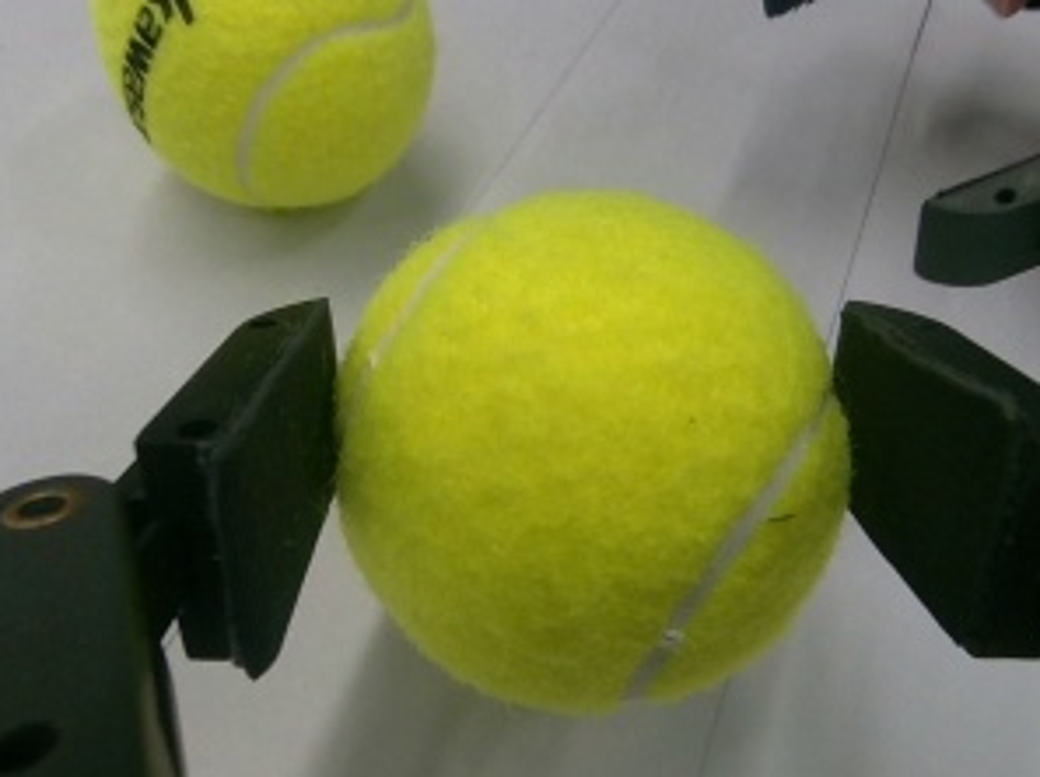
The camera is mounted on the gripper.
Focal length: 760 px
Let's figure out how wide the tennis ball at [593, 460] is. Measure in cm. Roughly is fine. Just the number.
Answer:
7
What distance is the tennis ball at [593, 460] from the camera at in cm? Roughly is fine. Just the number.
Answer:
9
